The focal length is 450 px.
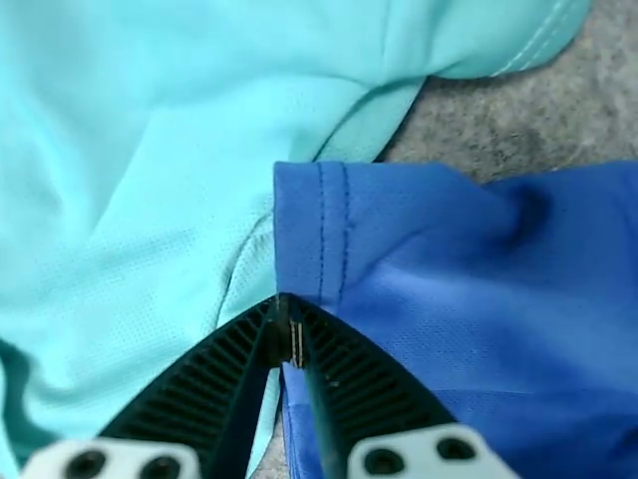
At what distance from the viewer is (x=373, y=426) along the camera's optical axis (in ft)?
0.27

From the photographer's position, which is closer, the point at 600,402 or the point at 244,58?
the point at 244,58

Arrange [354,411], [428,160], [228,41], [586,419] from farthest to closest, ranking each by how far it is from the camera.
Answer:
[586,419] → [428,160] → [228,41] → [354,411]

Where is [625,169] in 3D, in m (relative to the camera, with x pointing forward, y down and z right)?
(0.126, -0.018, 0.088)

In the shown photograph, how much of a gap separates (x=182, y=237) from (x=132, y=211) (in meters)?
0.02

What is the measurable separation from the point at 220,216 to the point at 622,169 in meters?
0.11

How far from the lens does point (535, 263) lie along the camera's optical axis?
0.432 feet

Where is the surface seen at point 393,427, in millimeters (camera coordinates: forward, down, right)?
(81, 35, 15)

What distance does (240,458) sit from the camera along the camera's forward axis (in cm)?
9.3

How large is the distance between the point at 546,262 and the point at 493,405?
0.06m

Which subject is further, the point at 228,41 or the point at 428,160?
the point at 428,160

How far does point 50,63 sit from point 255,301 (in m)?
0.08

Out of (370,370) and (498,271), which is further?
(498,271)

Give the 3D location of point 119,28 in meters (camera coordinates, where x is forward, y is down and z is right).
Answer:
(0.113, -0.051, -0.047)

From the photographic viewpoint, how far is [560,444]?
0.16m

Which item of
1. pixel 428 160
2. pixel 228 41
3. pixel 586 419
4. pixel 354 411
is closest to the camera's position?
pixel 354 411

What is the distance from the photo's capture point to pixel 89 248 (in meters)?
0.14

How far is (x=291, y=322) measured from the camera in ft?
0.39

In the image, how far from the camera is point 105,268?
0.14 m

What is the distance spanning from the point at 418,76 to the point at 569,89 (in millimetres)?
47

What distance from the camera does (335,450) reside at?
0.260ft

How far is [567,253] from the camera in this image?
0.430ft
